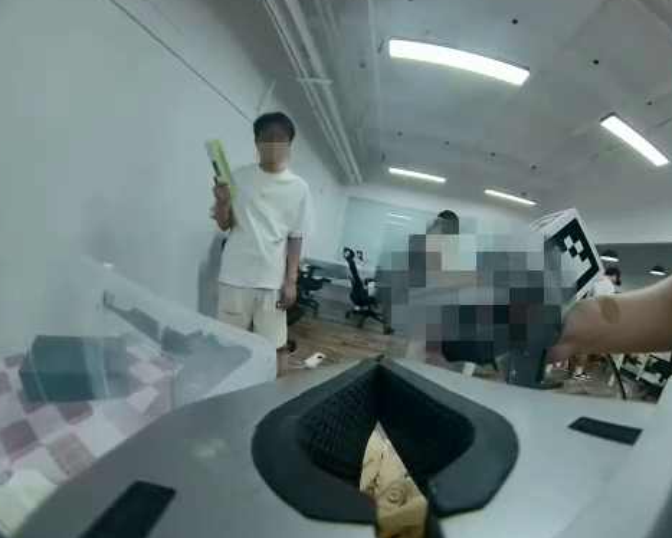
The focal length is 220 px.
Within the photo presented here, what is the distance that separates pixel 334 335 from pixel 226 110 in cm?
262.1

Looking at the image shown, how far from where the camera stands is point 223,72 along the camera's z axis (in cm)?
133.9

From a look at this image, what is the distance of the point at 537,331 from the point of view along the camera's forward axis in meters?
0.121

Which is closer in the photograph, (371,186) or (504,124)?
(504,124)

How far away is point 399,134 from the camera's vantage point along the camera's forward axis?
3.982m

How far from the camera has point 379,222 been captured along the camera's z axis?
5.040m

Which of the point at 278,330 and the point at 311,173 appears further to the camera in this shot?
the point at 311,173

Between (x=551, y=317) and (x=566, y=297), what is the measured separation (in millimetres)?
19

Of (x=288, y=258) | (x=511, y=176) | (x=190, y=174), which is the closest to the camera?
(x=288, y=258)

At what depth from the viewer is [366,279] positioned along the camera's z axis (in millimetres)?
3372

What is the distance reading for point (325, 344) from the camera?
2418 millimetres

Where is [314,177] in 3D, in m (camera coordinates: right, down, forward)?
(-0.421, -1.646, 3.764)

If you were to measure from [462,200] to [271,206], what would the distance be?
16.412 feet

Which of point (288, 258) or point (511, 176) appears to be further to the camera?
point (511, 176)

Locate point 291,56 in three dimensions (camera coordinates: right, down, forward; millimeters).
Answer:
(-499, -1950, 1516)

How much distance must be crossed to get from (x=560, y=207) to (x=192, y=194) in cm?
613.9

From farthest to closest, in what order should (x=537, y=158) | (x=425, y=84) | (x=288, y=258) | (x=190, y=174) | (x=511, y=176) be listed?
1. (x=511, y=176)
2. (x=537, y=158)
3. (x=425, y=84)
4. (x=190, y=174)
5. (x=288, y=258)

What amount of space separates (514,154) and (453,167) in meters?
1.561

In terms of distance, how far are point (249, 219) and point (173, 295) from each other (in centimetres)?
116.2

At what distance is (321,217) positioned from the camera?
4.467 m

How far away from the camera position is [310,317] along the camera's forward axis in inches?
123.67

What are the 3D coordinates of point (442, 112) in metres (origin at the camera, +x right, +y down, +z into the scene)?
(1.710, -2.632, 2.832)

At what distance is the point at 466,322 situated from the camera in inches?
5.78
